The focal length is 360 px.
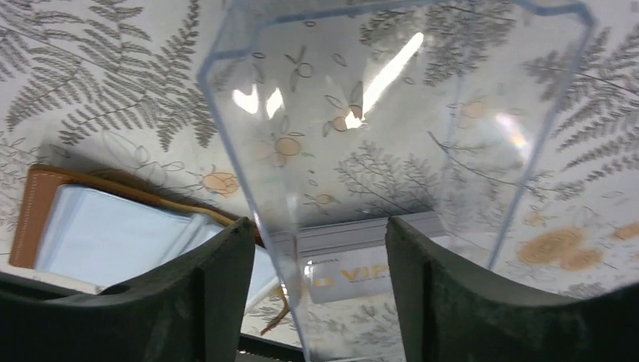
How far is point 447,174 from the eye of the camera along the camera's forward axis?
0.200 m

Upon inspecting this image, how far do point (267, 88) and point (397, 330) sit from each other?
0.278 meters

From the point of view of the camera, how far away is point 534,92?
0.166 m

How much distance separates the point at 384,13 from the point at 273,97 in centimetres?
5.8

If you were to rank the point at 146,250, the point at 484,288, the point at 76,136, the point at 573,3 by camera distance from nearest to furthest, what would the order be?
the point at 484,288 < the point at 573,3 < the point at 76,136 < the point at 146,250

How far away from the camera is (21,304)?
0.135 feet

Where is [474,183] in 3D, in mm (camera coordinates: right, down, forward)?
(91, 1, 206)

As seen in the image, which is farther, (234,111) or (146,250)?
(146,250)

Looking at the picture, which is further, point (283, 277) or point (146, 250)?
point (283, 277)

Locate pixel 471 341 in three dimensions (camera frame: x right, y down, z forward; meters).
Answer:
(0.030, 0.031, 0.068)

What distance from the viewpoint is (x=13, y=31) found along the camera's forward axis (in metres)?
0.132

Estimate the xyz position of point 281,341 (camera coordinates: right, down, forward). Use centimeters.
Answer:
(-3.7, 15.3, 33.7)

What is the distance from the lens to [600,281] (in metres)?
0.300

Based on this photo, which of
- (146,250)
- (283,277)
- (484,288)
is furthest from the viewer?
(283,277)

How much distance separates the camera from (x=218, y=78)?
151mm

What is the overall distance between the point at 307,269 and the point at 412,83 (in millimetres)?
119

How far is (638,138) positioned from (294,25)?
19.5cm

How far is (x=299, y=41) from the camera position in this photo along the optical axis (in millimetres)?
142

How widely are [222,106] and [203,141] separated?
0.023 meters

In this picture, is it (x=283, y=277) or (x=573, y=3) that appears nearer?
(x=573, y=3)

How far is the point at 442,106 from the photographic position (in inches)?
6.61

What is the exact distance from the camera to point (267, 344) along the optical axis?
13.74 inches

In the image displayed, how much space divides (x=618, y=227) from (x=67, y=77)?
13.43 inches
